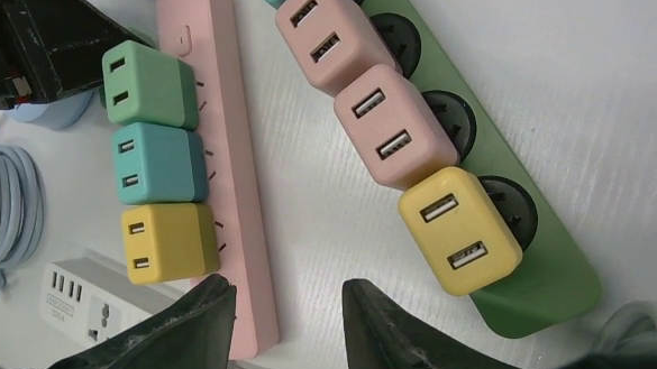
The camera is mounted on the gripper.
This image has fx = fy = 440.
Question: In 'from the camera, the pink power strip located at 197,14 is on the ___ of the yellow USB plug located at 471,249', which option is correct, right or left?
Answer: left

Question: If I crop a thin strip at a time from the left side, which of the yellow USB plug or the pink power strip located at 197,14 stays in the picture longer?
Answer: the yellow USB plug

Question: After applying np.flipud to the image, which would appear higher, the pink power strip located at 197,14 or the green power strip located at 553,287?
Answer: the green power strip

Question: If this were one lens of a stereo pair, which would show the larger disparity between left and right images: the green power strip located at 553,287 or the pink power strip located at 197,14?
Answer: the green power strip

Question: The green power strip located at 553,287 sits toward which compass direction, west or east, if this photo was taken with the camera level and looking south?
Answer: west

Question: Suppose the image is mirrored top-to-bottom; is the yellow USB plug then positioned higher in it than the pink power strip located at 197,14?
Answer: yes

